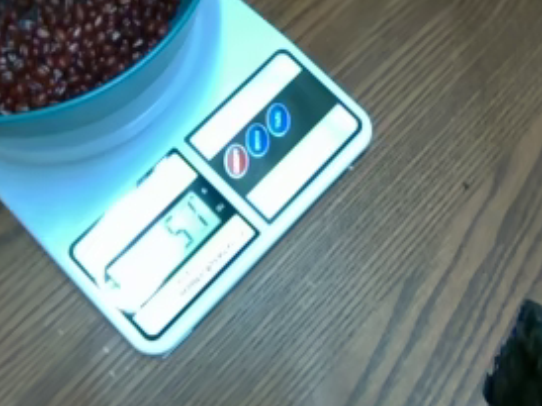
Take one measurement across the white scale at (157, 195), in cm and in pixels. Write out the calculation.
Real span ≈ 15.1 cm
Opposite edges: (44, 248), (268, 24)
Span in pixels = √((268 − 44)² + (248 − 24)²) = 317 px
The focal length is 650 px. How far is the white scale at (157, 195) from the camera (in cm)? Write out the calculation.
Distance from the camera = focal length × real span ÷ span in pixels = 650 × 15.1 ÷ 317 = 31.0 cm
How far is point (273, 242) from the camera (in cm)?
29.2
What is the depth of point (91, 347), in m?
0.288
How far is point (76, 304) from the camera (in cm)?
29.5
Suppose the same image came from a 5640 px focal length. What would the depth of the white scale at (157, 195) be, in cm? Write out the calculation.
Distance from the camera = focal length × real span ÷ span in pixels = 5640 × 15.1 ÷ 317 = 268.7 cm
